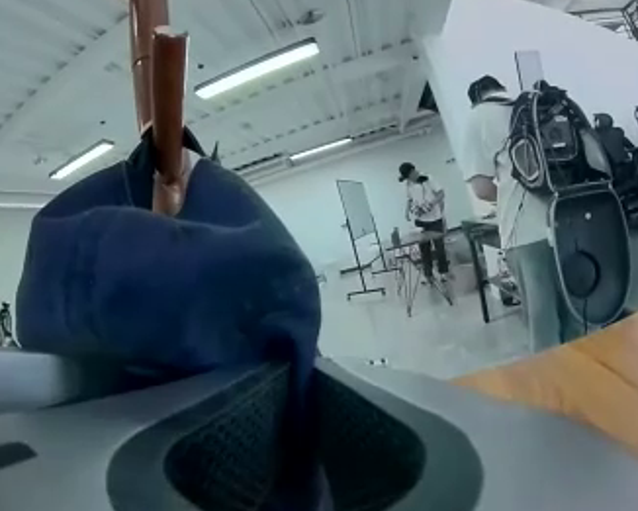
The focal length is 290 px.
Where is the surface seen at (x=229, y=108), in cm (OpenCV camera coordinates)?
(-116.9, -193.3, 349.5)

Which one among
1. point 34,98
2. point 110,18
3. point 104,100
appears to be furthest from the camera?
point 104,100

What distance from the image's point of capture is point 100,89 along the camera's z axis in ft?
7.146

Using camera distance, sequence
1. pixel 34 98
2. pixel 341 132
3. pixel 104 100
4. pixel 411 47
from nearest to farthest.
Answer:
pixel 34 98 → pixel 104 100 → pixel 411 47 → pixel 341 132

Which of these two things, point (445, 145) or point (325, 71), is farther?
point (445, 145)

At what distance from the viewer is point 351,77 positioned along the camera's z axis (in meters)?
3.209

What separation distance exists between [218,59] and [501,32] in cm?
320.3

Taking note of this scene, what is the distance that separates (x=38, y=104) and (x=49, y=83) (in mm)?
256

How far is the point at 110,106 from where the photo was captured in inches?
100.22

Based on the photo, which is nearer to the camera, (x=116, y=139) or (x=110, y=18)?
(x=110, y=18)

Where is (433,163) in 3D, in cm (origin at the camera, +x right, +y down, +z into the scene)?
(218.7, -170.2, 525.7)

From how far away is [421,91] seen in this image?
395.2 cm

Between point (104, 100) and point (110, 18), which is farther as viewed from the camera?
point (104, 100)

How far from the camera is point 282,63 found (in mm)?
2279

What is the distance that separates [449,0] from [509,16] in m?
1.722

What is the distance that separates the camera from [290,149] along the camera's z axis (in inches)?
188.29

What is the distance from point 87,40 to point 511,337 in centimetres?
403.7

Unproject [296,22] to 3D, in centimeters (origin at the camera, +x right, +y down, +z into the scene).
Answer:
(-17.6, -210.0, 219.2)

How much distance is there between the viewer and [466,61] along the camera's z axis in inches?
99.97

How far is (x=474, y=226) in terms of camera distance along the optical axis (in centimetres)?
205.2

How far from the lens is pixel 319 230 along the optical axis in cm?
539.6

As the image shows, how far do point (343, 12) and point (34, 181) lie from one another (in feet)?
16.846

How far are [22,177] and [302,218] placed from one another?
187.69 inches
